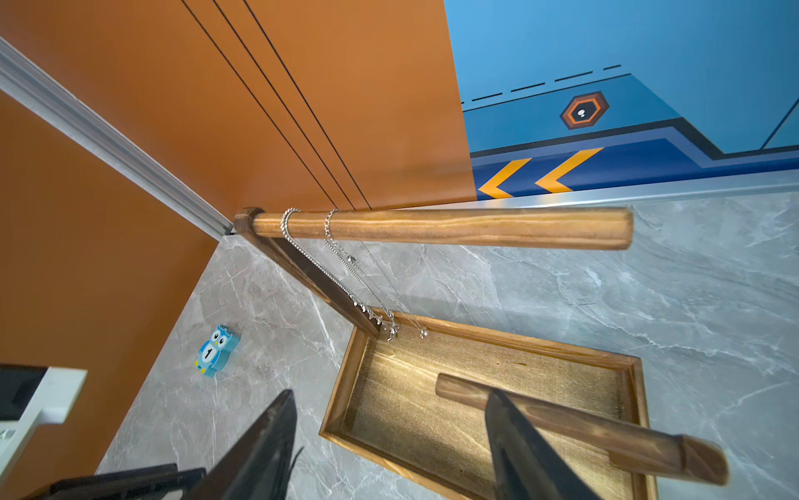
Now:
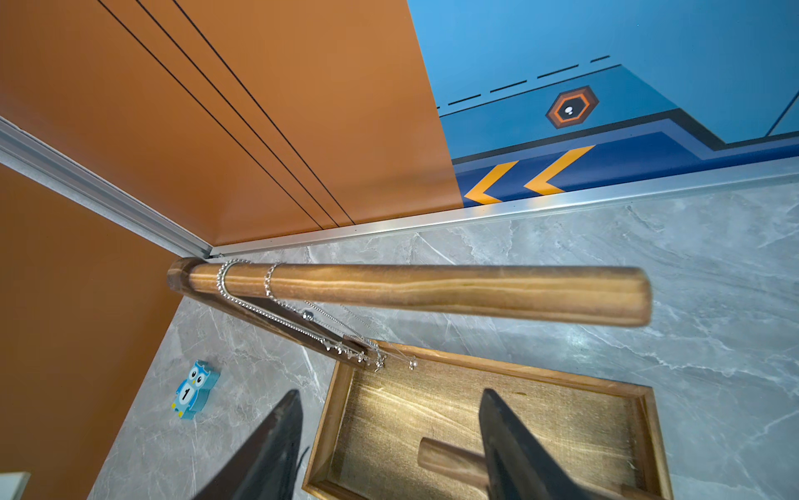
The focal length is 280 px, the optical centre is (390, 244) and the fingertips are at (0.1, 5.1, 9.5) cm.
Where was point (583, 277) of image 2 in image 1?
[585, 211]
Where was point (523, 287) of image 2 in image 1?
[539, 219]
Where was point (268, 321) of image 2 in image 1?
[306, 274]
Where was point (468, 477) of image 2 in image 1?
[479, 400]
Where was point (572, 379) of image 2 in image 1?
[569, 349]
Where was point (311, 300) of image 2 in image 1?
[363, 238]
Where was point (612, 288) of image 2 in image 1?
[605, 218]
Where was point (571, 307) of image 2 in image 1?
[574, 233]
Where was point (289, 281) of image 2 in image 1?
[346, 221]
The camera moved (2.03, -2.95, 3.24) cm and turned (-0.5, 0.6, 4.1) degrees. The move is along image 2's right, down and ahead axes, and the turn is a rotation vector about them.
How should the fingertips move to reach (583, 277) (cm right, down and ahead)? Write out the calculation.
In image 1: (585, 211)
Lens distortion: small
Corrected for the turn = (585, 211) rotated by (0.5, -0.6, -4.1) degrees = (578, 195)
Shift in y = 195 - 277 = -82 px
Pixels from centre = 195 - 244 = -49 px
Depth = (focal length * move down - pixels from centre * move ahead) / shift = (280 * (-2.95) - (-49) * 3.24) / (-82) = (-826 - (-158.76)) / (-82) = -667.24 / (-82) = 8.1 cm
Right of the camera = (x - centre x) * depth / focal length = (583 - 390) * 8.1 / 280 = 5.6 cm
Down from the camera = (y - centre y) * depth / focal length = (277 - 244) * 8.1 / 280 = 1.0 cm
Offset = (right, down, depth) - fingertips = (5.6, 1.0, 8.1) - (0.1, 5.1, 9.5) = (5.5, -4.1, -1.4) cm
If I closed now, would that point be between the fingertips? no
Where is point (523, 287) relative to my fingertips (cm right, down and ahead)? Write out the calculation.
In image 1: (539, 219)
Lens distortion: small
Corrected for the turn = (539, 219) rotated by (0.5, -0.6, -4.1) degrees = (533, 206)
Shift in y = 206 - 287 = -81 px
Pixels from centre = 206 - 244 = -38 px
Depth = (focal length * move down - pixels from centre * move ahead) / shift = (280 * (-2.95) - (-38) * 3.24) / (-81) = (-826 - (-123.12)) / (-81) = -702.88 / (-81) = 8.7 cm
Right of the camera = (x - centre x) * depth / focal length = (523 - 390) * 8.7 / 280 = 4.1 cm
Down from the camera = (y - centre y) * depth / focal length = (287 - 244) * 8.7 / 280 = 1.3 cm
Offset = (right, down, depth) - fingertips = (4.1, 1.3, 8.7) - (0.1, 5.1, 9.5) = (4.0, -3.8, -0.8) cm
If I closed now, would that point be between the fingertips? no
